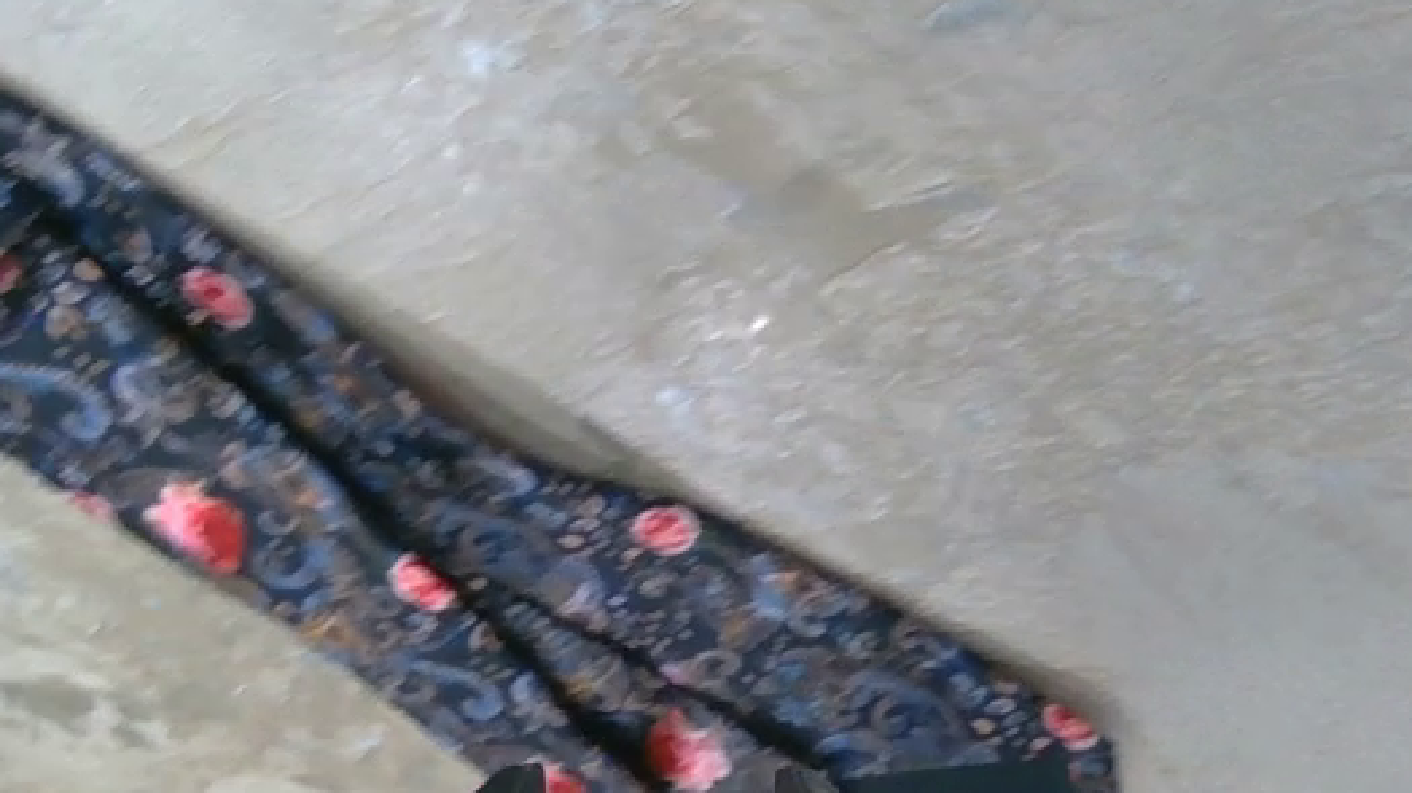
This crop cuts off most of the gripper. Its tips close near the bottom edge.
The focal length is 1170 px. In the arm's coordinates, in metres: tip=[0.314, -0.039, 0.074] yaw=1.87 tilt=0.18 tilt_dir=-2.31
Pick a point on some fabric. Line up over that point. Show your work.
Fabric: pixel (587, 630)
Spot straight below the gripper: (695, 476)
Gap right in the picture ≈ -0.020 m
Gap up in the picture ≈ -0.035 m
Picture right, in the arm's axes = (cos(yaw), sin(yaw)) = (cos(1.87), sin(1.87)) = (-0.295, 0.956)
Picture up, in the arm's axes = (-sin(yaw), cos(yaw)) = (-0.956, -0.295)
Move = gap right * picture right + gap up * picture up = -0.020 * (-0.295, 0.956) + (-0.035) * (-0.956, -0.295) = (0.039, -0.009) m
Target = tip + move = (0.314, -0.039) + (0.039, -0.009) = (0.353, -0.048) m
Length of the move = sqrt(0.039^2 + (-0.009)^2) = 0.040 m
Lined up before the move (within 0.02 m)? 0.040 >= 0.02, so no
